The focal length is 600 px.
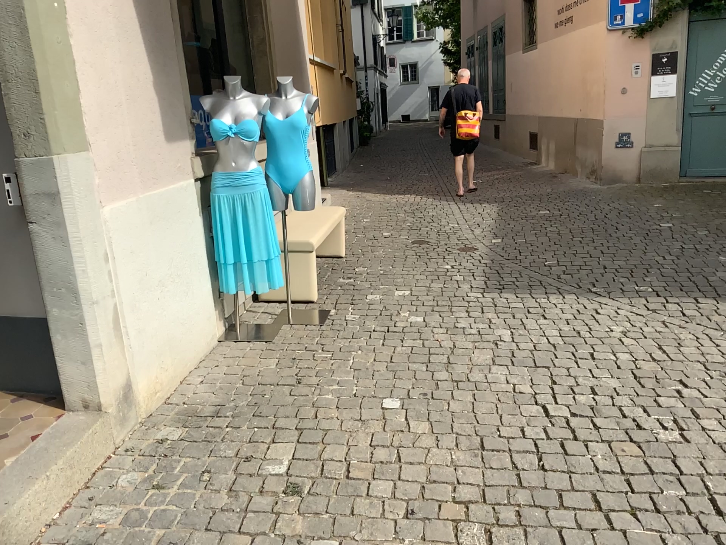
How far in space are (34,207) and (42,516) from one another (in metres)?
1.17

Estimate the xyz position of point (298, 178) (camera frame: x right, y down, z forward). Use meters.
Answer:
(-0.37, -0.59, 3.82)

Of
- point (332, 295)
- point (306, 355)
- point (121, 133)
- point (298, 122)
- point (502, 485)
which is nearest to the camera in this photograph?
point (502, 485)

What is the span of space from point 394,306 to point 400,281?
23.8 inches

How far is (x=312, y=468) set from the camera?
2412 mm

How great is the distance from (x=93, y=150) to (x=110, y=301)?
64cm

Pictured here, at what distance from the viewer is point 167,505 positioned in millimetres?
2225

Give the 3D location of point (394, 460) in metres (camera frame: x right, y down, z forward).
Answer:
(0.15, 0.76, 2.46)

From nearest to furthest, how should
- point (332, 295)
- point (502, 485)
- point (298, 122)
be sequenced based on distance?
point (502, 485), point (298, 122), point (332, 295)

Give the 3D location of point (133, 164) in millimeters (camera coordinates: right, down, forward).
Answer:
(-1049, -507, 2836)

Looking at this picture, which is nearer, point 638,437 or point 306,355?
point 638,437

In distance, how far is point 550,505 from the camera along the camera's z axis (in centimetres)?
217

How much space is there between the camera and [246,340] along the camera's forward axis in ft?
12.2

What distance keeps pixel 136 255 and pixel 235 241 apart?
88 cm

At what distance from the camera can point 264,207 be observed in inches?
141

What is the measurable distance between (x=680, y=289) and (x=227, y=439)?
3606 mm

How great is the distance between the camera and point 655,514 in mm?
2123

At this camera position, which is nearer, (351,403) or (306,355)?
(351,403)

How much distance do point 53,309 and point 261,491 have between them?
46.0 inches

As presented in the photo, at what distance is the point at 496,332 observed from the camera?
3777mm

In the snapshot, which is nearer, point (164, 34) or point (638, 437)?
point (638, 437)

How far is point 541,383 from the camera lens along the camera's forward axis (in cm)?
308

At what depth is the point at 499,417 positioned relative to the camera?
109 inches
